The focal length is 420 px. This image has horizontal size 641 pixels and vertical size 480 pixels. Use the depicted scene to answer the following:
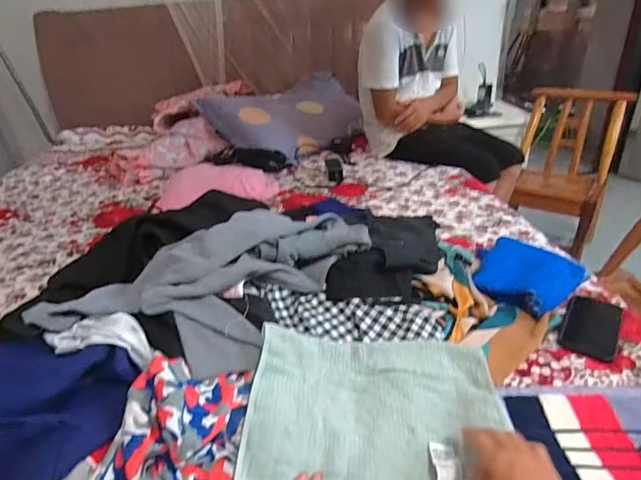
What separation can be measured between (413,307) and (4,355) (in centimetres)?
55.6

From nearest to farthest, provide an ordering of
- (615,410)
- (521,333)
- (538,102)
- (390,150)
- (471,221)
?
(615,410)
(521,333)
(471,221)
(390,150)
(538,102)

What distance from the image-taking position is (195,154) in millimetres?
1550

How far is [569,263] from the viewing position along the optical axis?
33.48 inches

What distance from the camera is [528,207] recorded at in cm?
186.7

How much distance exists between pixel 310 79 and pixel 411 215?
3.143 feet

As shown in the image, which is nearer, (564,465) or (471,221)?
(564,465)

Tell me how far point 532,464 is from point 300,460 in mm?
246

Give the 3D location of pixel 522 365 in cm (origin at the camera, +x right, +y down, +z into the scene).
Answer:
(30.3, 18.8, 62.9)

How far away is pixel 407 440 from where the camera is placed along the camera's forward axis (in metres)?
0.51

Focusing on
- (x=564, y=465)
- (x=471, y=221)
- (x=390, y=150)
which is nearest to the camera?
(x=564, y=465)

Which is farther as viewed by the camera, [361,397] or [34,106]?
[34,106]

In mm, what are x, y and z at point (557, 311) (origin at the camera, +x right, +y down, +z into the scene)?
(416, 126, 735)

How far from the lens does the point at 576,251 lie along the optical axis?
5.196 feet

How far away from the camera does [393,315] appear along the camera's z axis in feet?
2.21

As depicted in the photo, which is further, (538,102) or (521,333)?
(538,102)

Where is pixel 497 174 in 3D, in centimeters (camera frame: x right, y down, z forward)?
(59.0, -21.8, 140.0)

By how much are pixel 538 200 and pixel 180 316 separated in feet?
5.61

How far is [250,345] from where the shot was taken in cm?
57.4

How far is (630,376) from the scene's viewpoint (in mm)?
608

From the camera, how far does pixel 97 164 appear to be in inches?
64.00

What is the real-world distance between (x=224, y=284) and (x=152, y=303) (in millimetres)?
103

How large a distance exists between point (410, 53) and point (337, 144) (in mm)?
427
